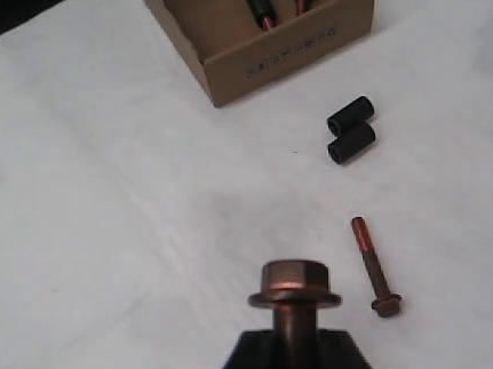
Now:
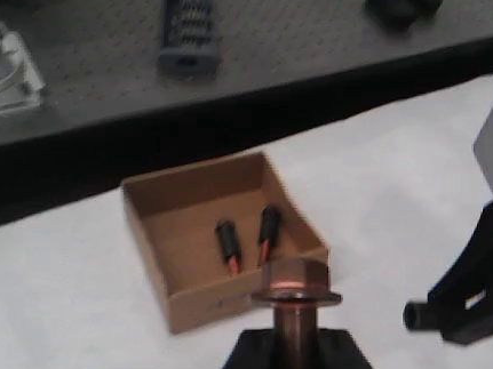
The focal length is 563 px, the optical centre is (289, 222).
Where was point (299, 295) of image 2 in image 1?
moved
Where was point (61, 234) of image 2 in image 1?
[79, 24]
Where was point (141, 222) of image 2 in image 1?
out of view
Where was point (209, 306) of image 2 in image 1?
[249, 71]
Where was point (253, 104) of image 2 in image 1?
out of view
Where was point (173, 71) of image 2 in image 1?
out of view
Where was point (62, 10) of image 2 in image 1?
out of view
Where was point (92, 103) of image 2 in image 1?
out of view
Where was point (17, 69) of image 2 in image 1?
out of view
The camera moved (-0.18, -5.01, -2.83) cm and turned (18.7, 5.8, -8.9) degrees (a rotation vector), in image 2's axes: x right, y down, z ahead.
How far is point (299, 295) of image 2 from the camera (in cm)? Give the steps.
Match in image 1: it moved, so can't triangulate
Depth ≈ 10.8 cm
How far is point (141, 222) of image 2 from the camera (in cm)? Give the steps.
Match in image 1: out of view, so can't triangulate
Depth ≈ 57.0 cm
